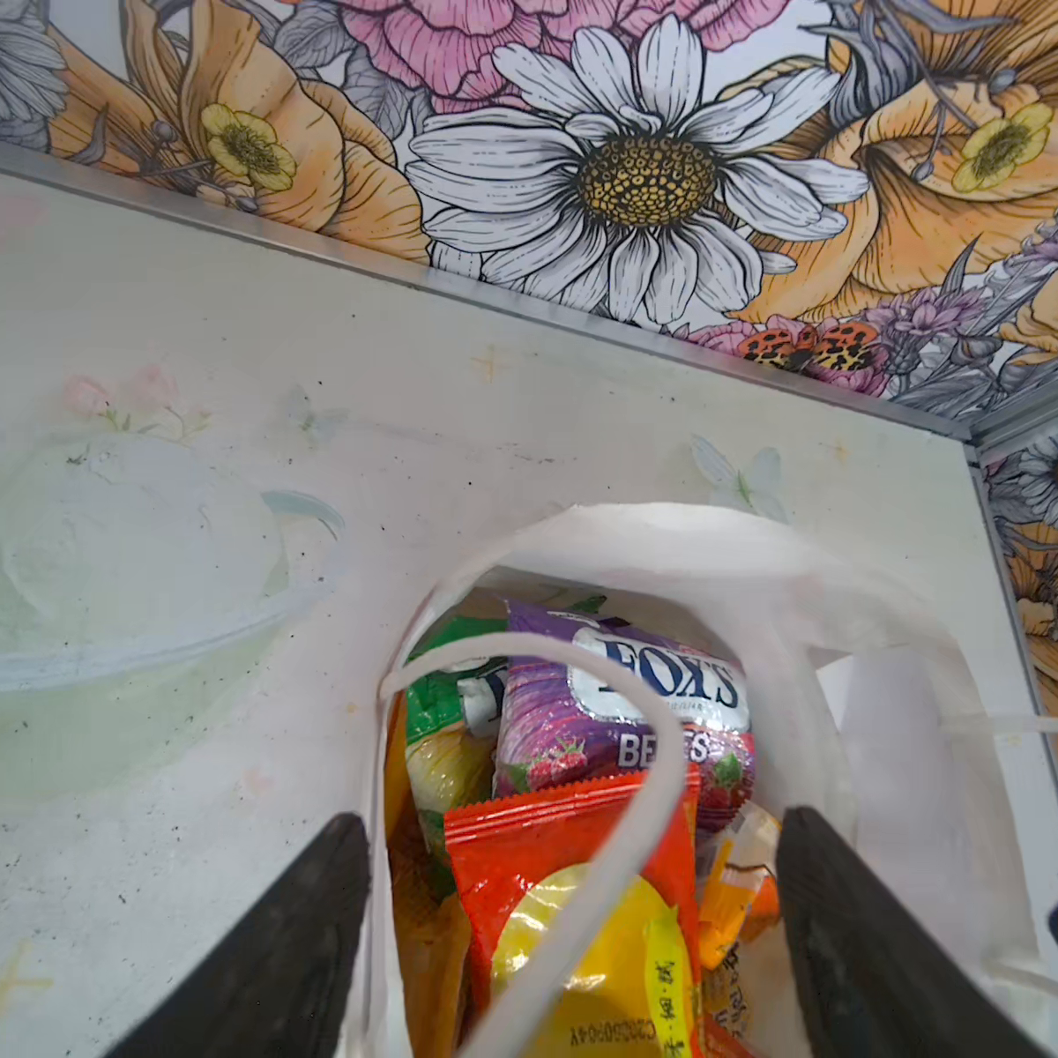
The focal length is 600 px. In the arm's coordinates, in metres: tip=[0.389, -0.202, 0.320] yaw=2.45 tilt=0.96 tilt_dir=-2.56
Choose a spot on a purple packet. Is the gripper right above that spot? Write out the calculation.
Purple packet: pixel (572, 733)
Going straight down, the gripper lands at: (439, 832)
Offset right in the image: about 0.043 m
Offset up in the image: about 0.028 m
Image right, in the arm's axes = (cos(yaw), sin(yaw)) = (cos(2.45), sin(2.45)) = (-0.770, 0.638)
Image up, in the arm's axes = (-sin(yaw), cos(yaw)) = (-0.638, -0.770)
Move = offset right * image right + offset up * image up = 0.043 * (-0.770, 0.638) + 0.028 * (-0.638, -0.770) = (-0.051, 0.006) m
Target = tip + move = (0.389, -0.202) + (-0.051, 0.006) = (0.338, -0.196) m
Length of the move = sqrt((-0.051)^2 + 0.006^2) = 0.051 m
Lined up (within 0.02 m)? 0.051 >= 0.02, so no
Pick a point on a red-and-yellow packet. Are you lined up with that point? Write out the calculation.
Red-and-yellow packet: pixel (525, 843)
Going straight down, the gripper lands at: (439, 832)
Offset right in the image: about 0.026 m
Offset up in the image: about -0.003 m
Image right, in the arm's axes = (cos(yaw), sin(yaw)) = (cos(2.45), sin(2.45)) = (-0.770, 0.638)
Image up, in the arm's axes = (-sin(yaw), cos(yaw)) = (-0.638, -0.770)
Move = offset right * image right + offset up * image up = 0.026 * (-0.770, 0.638) + (-0.003) * (-0.638, -0.770) = (-0.018, 0.019) m
Target = tip + move = (0.389, -0.202) + (-0.018, 0.019) = (0.371, -0.183) m
Length of the move = sqrt((-0.018)^2 + 0.019^2) = 0.026 m
Lined up (within 0.02 m)? 0.026 >= 0.02, so no
